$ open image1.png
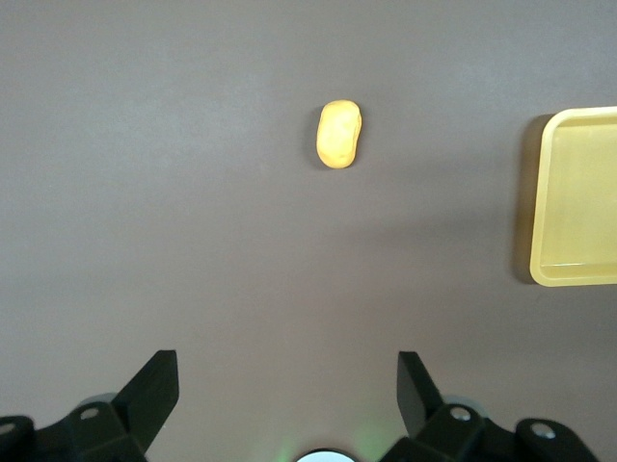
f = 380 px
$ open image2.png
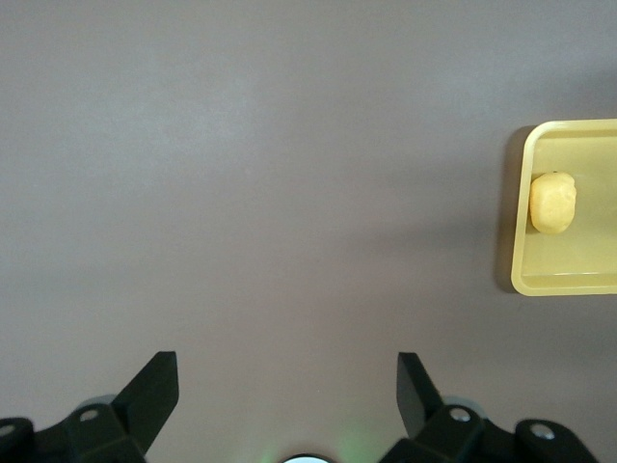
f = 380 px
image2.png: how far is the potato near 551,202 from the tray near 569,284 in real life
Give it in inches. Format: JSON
{"answer_in": 6.0}
